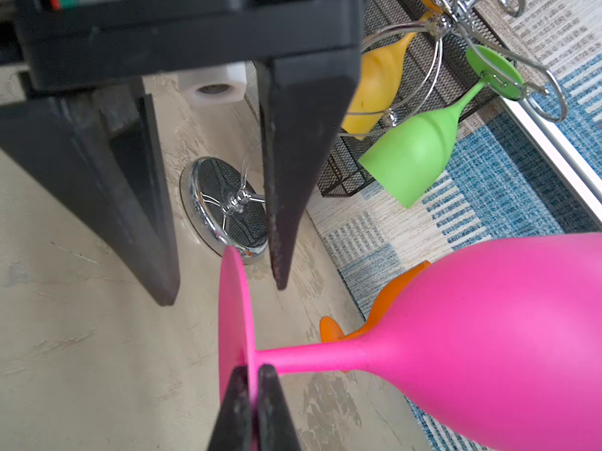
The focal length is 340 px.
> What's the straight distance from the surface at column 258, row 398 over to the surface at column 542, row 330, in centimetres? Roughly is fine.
Roughly 10 cm.
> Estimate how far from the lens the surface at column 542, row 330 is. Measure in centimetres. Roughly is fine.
Roughly 13 cm.
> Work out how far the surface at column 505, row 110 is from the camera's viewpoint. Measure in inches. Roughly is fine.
Roughly 22 in.
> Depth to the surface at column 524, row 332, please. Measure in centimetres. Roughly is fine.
Roughly 13 cm.
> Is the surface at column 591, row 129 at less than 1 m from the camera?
Yes.
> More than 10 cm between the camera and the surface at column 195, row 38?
No.
